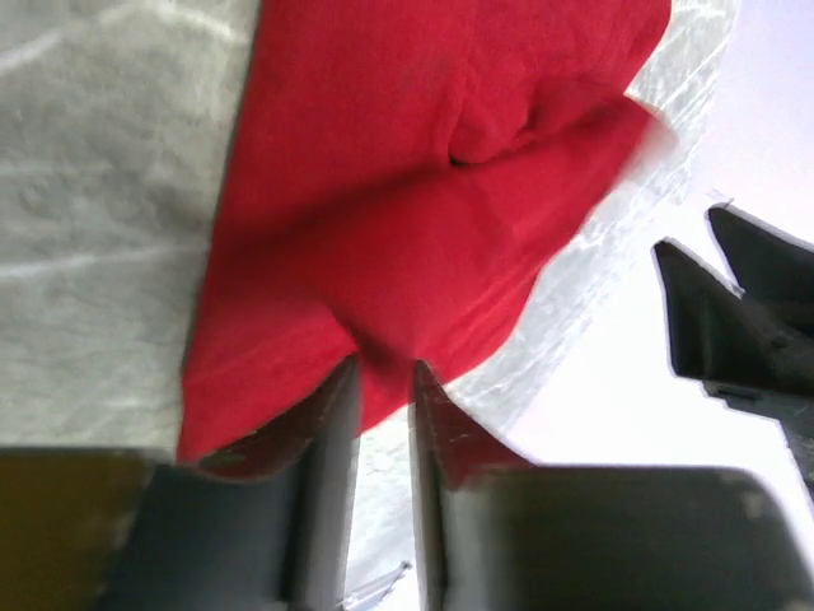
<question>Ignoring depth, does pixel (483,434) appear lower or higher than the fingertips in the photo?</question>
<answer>lower</answer>
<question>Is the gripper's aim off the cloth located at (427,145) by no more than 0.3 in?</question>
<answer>no</answer>
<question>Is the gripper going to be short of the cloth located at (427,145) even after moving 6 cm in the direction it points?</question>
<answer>yes</answer>
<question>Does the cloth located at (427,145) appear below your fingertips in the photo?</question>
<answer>no</answer>
